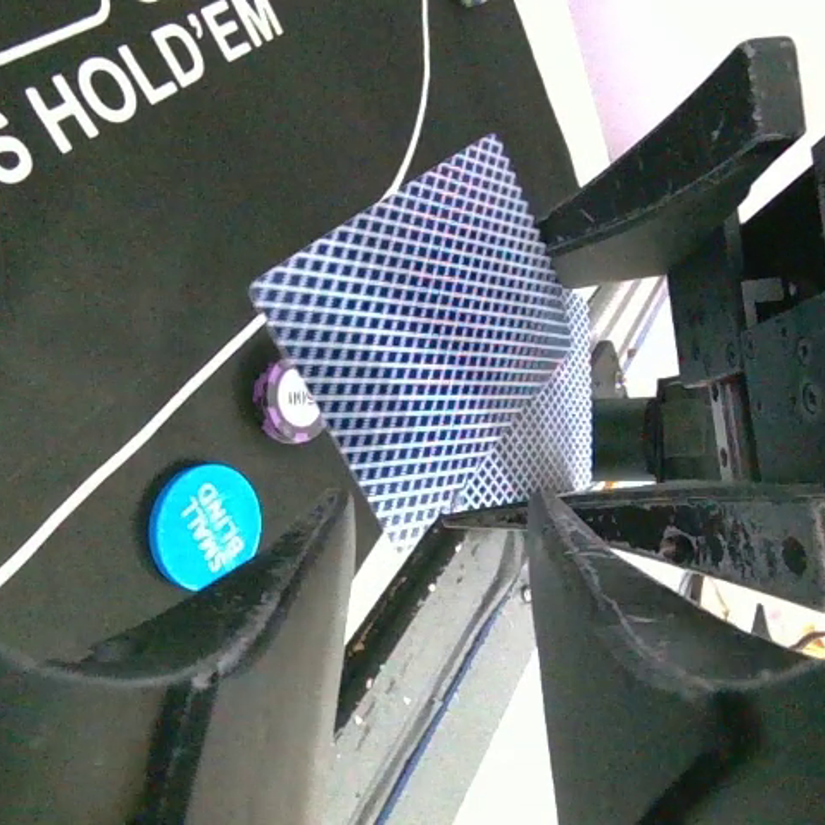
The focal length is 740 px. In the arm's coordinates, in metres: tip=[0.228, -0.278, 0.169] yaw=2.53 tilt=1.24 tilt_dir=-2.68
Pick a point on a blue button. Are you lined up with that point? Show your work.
Blue button: pixel (205, 531)
Going straight down, the gripper lands at: (38, 495)
Error right in the image ≈ 0.063 m
Error up in the image ≈ -0.015 m
Image right, in the arm's axes = (cos(yaw), sin(yaw)) = (cos(2.53), sin(2.53)) = (-0.819, 0.574)
Image up, in the arm's axes = (-sin(yaw), cos(yaw)) = (-0.574, -0.819)
Move = error right × image right + error up × image up = 0.063 × (-0.819, 0.574) + (-0.015) × (-0.574, -0.819) = (-0.043, 0.048) m
Target = tip + move = (0.228, -0.278) + (-0.043, 0.048) = (0.185, -0.230) m
Length of the move = √((-0.043)² + 0.048²) = 0.064 m
Lined up (within 0.02 m)? 0.064 ≥ 0.02, so no
